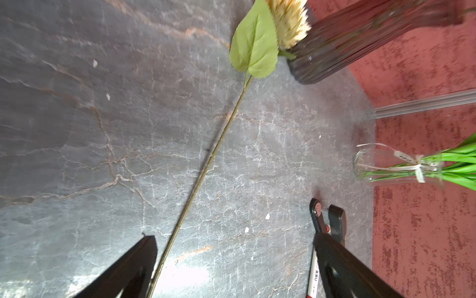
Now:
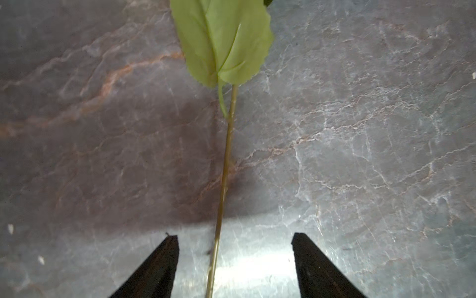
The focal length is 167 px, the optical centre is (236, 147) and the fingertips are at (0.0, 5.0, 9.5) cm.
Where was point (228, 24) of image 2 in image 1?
[261, 51]
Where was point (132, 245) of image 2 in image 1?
[170, 123]
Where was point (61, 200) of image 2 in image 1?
[138, 70]
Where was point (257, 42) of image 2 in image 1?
[269, 66]
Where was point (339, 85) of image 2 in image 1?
[281, 108]
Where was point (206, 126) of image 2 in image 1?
[228, 87]
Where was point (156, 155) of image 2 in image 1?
[200, 83]
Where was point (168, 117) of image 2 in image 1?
[213, 70]
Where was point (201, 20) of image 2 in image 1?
[250, 42]
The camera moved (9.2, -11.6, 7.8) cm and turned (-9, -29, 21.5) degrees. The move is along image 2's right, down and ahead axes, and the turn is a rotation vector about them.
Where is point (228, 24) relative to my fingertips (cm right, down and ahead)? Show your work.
In image 1: (261, 51)
Lens distortion: small
Without the rotation = (261, 51) rotated by (9, 29, -21.5) degrees = (311, -32)
Disparity in x = 311 − 228 = 83 px
Pixels from centre = 311 − 236 = 75 px
Depth = (focal length × move right − pixels from centre × move ahead) ÷ disparity = (167 × 9.2 − 75 × 7.8) ÷ 83 = (1536.4 − 585) ÷ 83 = 951.4 ÷ 83 = 11.5 cm
Right of the camera ≈ -0.5 cm
Down from the camera ≈ -7.9 cm
From the fingertips = (right, down, depth) − fingertips = (-0.5, -7.9, 11.5) − (0.0, 5.0, 9.5) = (-0.5, -12.9, 2.0) cm
Would the fingertips close on that exact spot? no
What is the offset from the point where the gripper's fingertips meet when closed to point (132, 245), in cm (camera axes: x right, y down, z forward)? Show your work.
In image 1: (170, 123)
Lens distortion: small
Without the rotation = (170, 123) rotated by (9, 29, -21.5) degrees = (247, 108)
Disparity in y = 108 − 245 = -137 px
Pixels from centre = 108 − 147 = -39 px
Depth = (focal length × move down − pixels from centre × move ahead) ÷ disparity = (167 × (-11.6) − (-39) × 7.8) ÷ (-137) = (-1937.2 − (-304.2)) ÷ (-137) = -1633 ÷ (-137) = 11.9 cm
Right of the camera ≈ -7.4 cm
Down from the camera ≈ 6.5 cm
From the fingertips = (right, down, depth) − fingertips = (-7.4, 6.5, 11.9) − (0.0, 5.0, 9.5) = (-7.4, 1.5, 2.4) cm
Would the fingertips close on that exact spot? no
